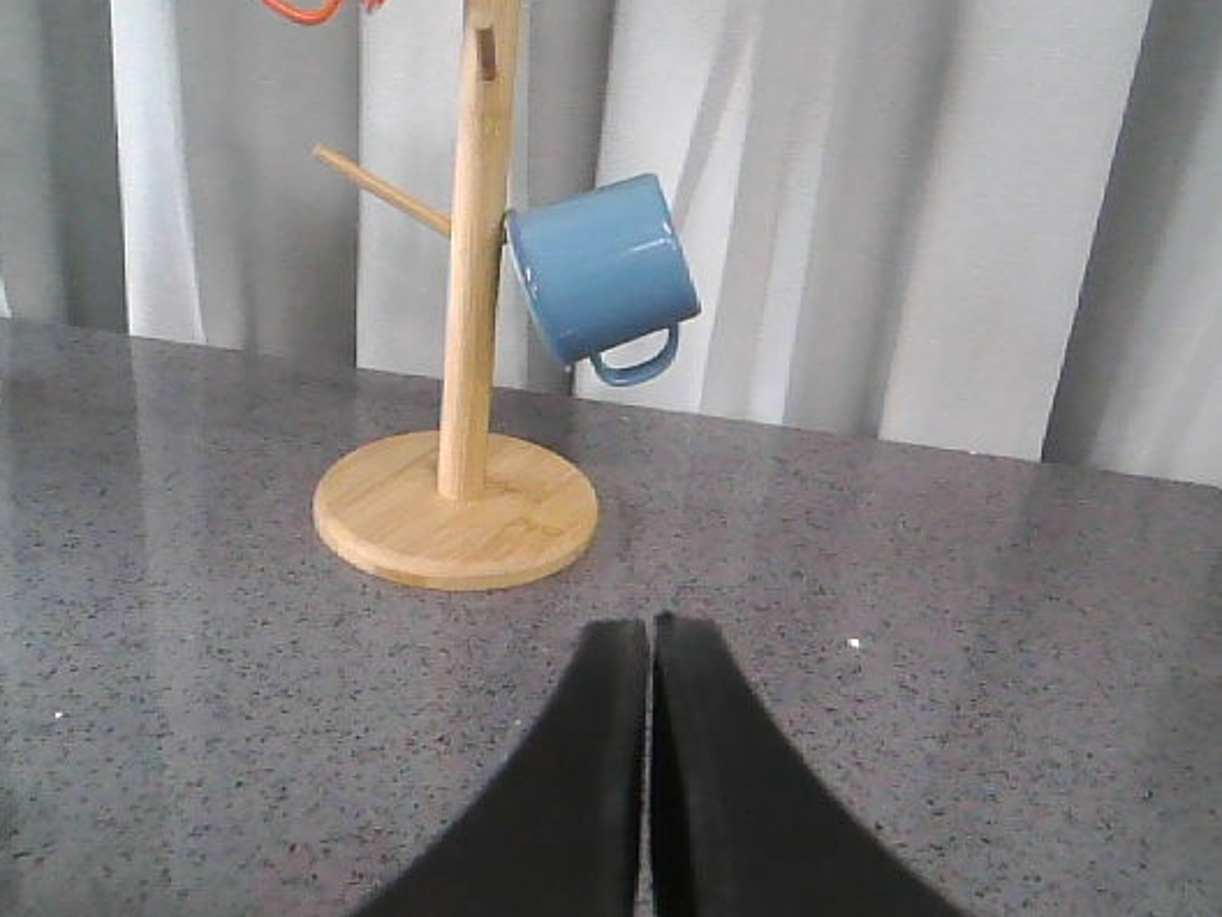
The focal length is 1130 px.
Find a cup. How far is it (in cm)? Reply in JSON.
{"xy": [598, 255], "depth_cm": 46.5}
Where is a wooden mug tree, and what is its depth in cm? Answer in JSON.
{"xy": [459, 505], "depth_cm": 52.6}
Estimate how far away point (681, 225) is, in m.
0.632
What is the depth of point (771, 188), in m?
0.620
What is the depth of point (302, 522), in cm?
52.0
